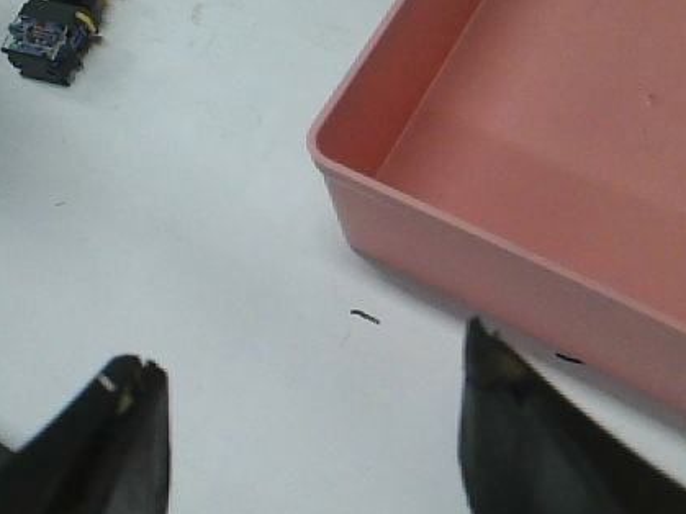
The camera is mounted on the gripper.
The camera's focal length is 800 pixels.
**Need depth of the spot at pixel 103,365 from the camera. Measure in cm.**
Approx. 39.6cm.

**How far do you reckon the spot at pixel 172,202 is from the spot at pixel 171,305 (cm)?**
Approx. 5.9cm.

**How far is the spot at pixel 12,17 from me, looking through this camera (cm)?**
Approx. 48.2cm.

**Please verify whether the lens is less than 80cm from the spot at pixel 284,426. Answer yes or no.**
Yes.

